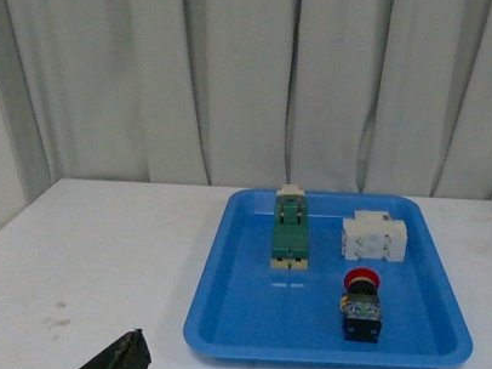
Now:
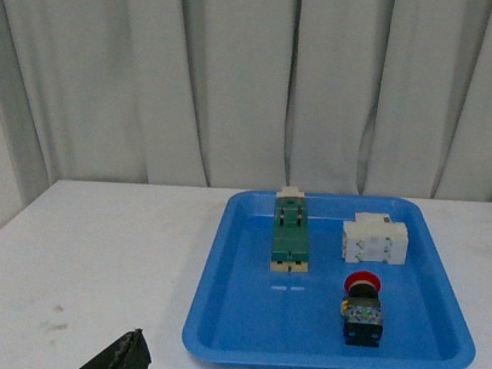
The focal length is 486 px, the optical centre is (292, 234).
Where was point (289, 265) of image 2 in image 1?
[289, 262]
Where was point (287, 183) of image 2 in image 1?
[288, 182]
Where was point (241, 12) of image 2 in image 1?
[242, 12]
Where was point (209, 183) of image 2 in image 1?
[209, 182]
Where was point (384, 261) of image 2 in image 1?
[383, 258]
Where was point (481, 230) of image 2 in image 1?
[480, 227]
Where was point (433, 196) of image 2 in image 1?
[432, 194]
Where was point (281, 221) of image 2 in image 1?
[281, 219]
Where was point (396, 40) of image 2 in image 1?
[396, 39]
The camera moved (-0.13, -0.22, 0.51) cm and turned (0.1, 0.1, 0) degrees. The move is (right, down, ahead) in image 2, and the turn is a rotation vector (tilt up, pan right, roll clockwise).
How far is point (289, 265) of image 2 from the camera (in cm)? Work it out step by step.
In image 1: (289, 262)
Lens distortion: small
Corrected for the turn = (289, 262) rotated by (-0.1, -0.1, 0) degrees = (288, 263)
Shift in y = 263 − 265 = -2 px, too small to triangulate
Depth by eye ≈ 55.4 cm
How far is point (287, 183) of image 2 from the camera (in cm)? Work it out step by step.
In image 1: (288, 182)
Lens distortion: small
Corrected for the turn = (288, 182) rotated by (-0.1, -0.1, 0) degrees = (287, 183)
Shift in x = 287 − 287 = 0 px, too small to triangulate
Depth by eye ≈ 73.5 cm
